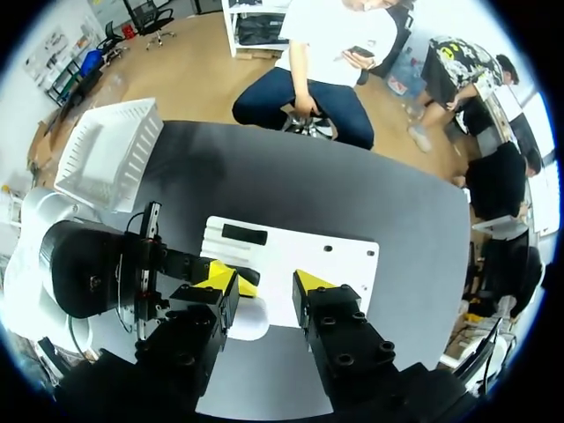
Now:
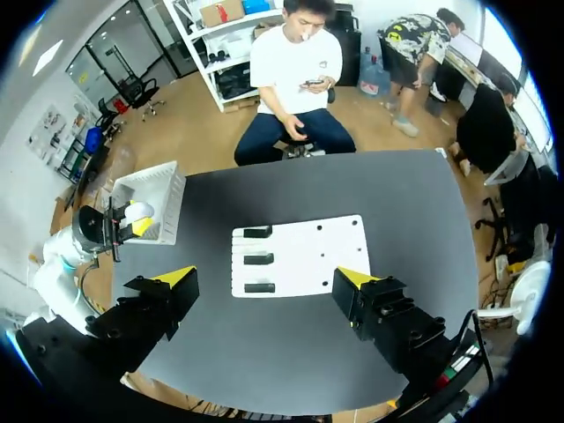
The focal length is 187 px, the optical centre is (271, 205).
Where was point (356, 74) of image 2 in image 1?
[388, 67]
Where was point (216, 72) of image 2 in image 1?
[240, 15]
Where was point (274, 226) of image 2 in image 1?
[270, 230]
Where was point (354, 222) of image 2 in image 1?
[370, 252]
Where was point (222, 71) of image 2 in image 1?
[247, 16]
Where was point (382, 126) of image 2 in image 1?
[397, 128]
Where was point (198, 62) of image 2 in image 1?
[225, 2]
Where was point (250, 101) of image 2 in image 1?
[267, 54]
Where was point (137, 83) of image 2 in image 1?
[153, 11]
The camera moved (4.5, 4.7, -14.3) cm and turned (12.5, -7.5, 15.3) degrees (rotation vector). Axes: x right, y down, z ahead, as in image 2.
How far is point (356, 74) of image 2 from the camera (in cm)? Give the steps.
Same point in image 1: (388, 67)
Lens distortion: too large to triangulate
Estimated depth ~ 153.1 cm
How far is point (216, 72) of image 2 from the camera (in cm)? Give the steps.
Same point in image 1: (240, 15)
Lens distortion: too large to triangulate
Estimated depth ~ 159.4 cm
